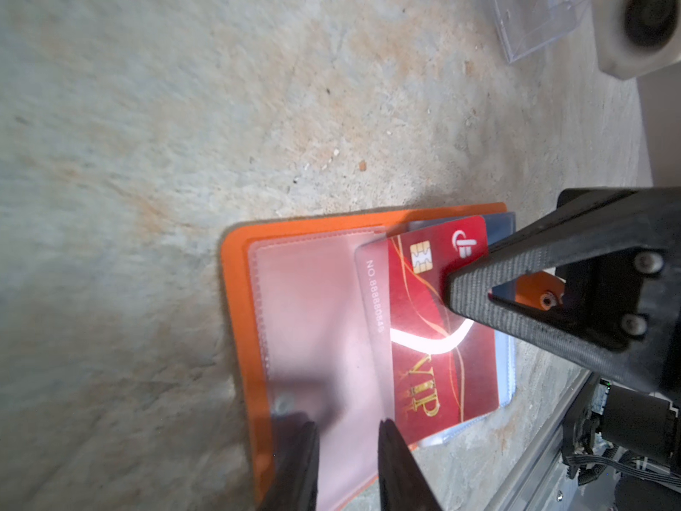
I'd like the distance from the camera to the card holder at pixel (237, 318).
By my estimate, the card holder at pixel (237, 318) is 7.9 centimetres from the camera.

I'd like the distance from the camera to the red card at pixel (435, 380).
By my estimate, the red card at pixel (435, 380) is 11.5 centimetres from the camera.

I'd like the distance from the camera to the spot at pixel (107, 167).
By my estimate, the spot at pixel (107, 167) is 6.3 centimetres from the camera.

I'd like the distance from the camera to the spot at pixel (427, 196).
By my estimate, the spot at pixel (427, 196) is 13.0 centimetres from the camera.

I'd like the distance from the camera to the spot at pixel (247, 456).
By my estimate, the spot at pixel (247, 456) is 8.4 centimetres from the camera.

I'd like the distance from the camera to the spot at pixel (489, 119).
By my estimate, the spot at pixel (489, 119) is 16.1 centimetres from the camera.

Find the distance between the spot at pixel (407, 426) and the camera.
The distance between the lens and the spot at pixel (407, 426) is 11.1 centimetres.

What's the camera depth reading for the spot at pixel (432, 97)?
In camera coordinates, the spot at pixel (432, 97) has a depth of 12.9 centimetres.

